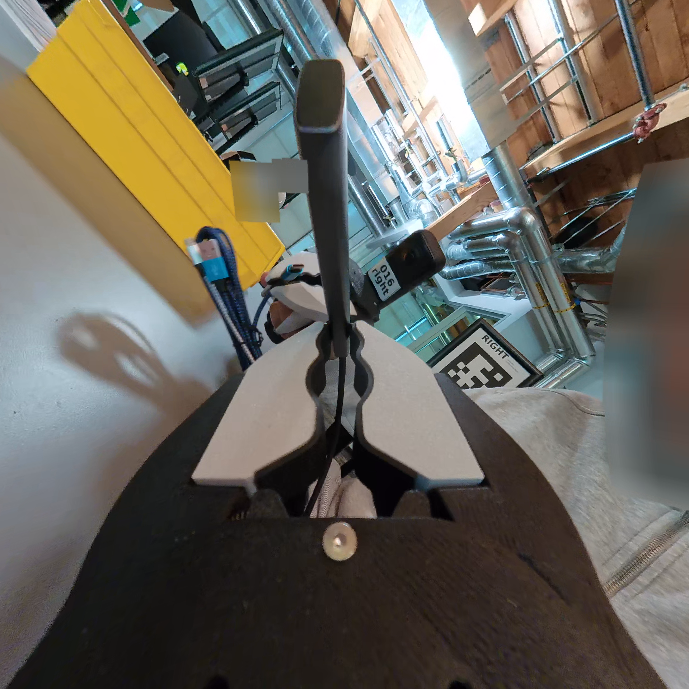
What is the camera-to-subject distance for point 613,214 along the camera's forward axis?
2.666m

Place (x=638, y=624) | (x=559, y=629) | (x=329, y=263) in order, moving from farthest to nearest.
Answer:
1. (x=638, y=624)
2. (x=329, y=263)
3. (x=559, y=629)

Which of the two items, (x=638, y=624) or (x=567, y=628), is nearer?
(x=567, y=628)

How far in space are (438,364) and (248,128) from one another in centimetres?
141.1

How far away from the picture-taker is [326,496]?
286 mm

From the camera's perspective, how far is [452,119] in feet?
8.059

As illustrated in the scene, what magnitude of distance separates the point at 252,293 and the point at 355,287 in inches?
12.44

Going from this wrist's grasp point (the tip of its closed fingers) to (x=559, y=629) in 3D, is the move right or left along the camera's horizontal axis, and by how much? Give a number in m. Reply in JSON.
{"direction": "right", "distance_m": 0.032}

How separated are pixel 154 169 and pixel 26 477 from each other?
34.6cm

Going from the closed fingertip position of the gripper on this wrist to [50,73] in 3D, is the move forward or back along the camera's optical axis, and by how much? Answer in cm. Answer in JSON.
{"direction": "forward", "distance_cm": 13.9}

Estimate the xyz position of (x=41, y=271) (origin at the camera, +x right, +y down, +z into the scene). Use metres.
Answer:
(-0.151, -0.036, 0.144)

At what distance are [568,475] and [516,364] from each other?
0.658 meters

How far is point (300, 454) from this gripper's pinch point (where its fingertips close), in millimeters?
84

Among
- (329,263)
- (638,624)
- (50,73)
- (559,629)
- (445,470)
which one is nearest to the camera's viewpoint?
(559,629)

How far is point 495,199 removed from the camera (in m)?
2.947

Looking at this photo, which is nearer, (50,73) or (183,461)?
(183,461)

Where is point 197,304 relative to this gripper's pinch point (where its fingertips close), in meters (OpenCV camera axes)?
(-0.145, -0.030, 0.143)

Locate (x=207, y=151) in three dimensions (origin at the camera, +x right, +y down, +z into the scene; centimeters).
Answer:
(-15.0, -21.0, 31.5)

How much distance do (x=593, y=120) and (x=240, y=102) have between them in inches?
109.12

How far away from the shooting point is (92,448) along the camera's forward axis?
11.1 cm

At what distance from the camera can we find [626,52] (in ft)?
6.458

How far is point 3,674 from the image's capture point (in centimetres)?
6.3

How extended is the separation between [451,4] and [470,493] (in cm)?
323.1

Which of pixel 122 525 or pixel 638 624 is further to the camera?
pixel 638 624

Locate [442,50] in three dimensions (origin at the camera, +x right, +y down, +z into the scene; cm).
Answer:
(72.3, -217.0, 213.6)

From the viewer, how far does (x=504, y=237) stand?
104.39 inches

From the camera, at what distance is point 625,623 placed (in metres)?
0.195
